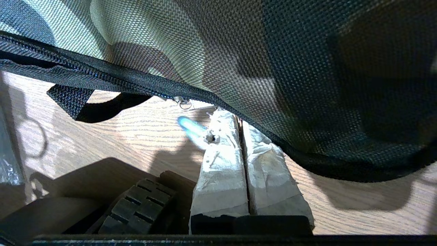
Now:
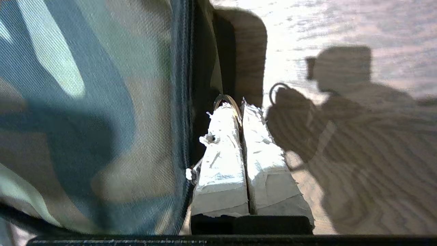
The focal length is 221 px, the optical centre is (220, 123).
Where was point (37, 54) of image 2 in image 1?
out of view
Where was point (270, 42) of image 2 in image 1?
out of view
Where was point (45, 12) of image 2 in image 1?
out of view
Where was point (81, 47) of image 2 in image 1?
out of view
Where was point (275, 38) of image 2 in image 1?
out of view
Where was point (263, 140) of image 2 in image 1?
on the gripper
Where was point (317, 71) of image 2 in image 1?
out of view
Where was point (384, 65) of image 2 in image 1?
out of view
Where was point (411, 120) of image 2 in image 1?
out of view
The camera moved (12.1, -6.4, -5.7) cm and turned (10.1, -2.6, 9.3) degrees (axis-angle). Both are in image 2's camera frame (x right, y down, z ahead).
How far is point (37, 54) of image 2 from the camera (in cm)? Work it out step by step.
In image 1: out of view, so can't triangulate
Depth by eye: about 12.2 cm
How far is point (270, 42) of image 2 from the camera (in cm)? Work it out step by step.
In image 1: out of view, so can't triangulate
Depth by eye: about 25.6 cm
